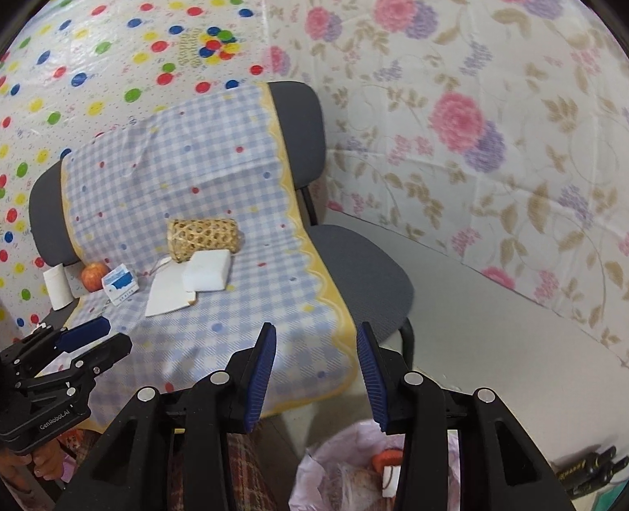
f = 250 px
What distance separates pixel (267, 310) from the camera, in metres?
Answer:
It's roughly 0.325 m from the lens.
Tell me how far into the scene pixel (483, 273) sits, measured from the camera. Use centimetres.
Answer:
Roughly 41.8 cm from the viewpoint.
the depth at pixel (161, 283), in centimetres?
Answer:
39.4 cm, roughly.
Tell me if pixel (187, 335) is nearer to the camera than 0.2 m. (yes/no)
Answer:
no
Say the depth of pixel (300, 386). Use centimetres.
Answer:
Depth: 25.4 cm.
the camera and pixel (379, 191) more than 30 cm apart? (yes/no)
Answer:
yes
